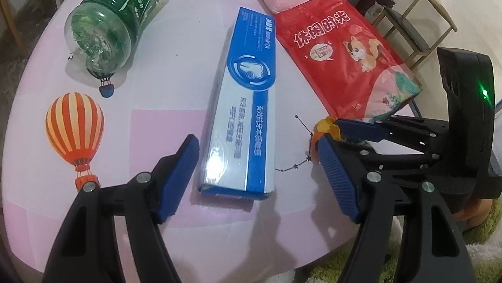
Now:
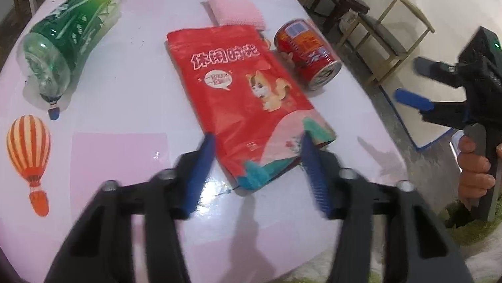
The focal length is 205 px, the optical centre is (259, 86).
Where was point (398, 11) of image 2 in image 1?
[422, 7]
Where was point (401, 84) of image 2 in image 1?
[423, 80]
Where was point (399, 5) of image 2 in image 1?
[424, 1]
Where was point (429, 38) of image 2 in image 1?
[452, 36]
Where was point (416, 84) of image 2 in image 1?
[437, 81]
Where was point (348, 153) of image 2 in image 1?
hidden
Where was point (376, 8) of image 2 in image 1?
[401, 3]
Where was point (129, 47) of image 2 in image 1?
[185, 26]
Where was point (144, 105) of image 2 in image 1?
[210, 83]
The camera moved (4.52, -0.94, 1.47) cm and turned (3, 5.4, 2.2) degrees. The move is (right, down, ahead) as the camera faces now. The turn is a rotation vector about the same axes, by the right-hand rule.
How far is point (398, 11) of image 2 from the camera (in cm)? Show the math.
Same point in image 1: (422, 7)
Lens distortion: too large to triangulate
Depth by eye ≈ 136.4 cm
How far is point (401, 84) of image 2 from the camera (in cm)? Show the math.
Same point in image 1: (423, 80)
Lens distortion: too large to triangulate
Depth by eye ≈ 135.6 cm
